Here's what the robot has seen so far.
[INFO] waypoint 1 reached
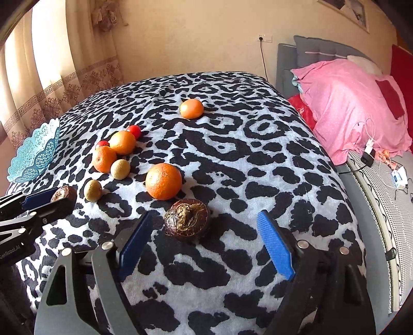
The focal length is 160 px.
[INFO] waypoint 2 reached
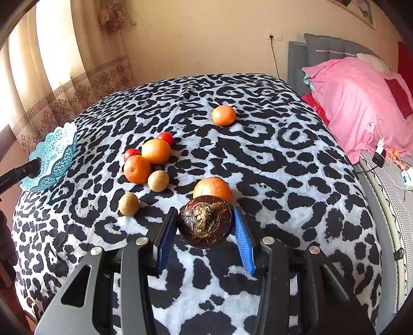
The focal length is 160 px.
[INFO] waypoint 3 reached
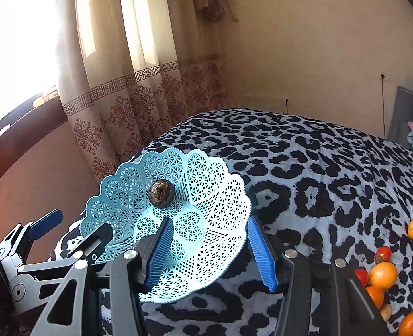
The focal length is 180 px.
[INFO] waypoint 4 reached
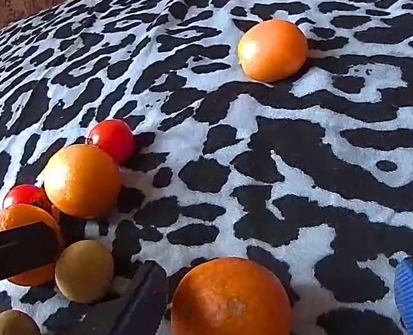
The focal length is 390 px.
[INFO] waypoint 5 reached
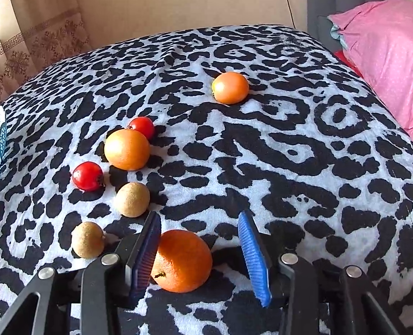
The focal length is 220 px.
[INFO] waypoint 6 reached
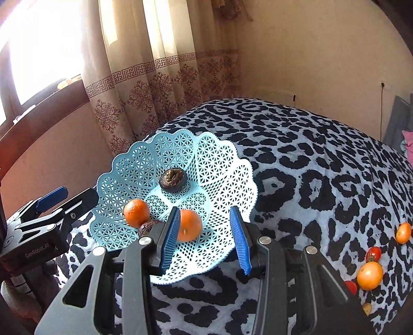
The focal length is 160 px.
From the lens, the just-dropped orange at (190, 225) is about 16.7 centimeters away.
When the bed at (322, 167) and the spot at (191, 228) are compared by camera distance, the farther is the bed at (322, 167).
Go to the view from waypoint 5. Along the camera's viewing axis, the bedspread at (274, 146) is 19.6 centimeters out.
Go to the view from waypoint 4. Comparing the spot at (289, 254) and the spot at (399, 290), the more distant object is the spot at (289, 254).
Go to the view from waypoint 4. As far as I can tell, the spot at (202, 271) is 12.0 centimeters from the camera.
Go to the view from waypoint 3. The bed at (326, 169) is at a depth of 26.0 centimeters.
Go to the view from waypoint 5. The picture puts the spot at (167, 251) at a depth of 11.2 centimeters.
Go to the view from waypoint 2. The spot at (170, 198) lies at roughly 19.0 centimeters from the camera.
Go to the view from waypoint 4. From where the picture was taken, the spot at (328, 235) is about 14.7 centimeters away.
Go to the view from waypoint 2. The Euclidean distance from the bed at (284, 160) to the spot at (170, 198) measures 16.3 centimeters.
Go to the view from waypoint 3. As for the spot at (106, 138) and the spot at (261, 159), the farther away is the spot at (106, 138).
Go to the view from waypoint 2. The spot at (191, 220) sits 10.6 centimeters from the camera.
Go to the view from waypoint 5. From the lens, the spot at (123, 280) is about 6.7 centimeters away.
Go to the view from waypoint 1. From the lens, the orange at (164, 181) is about 14.8 centimeters away.
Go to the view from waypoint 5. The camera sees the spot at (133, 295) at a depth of 6.3 centimeters.
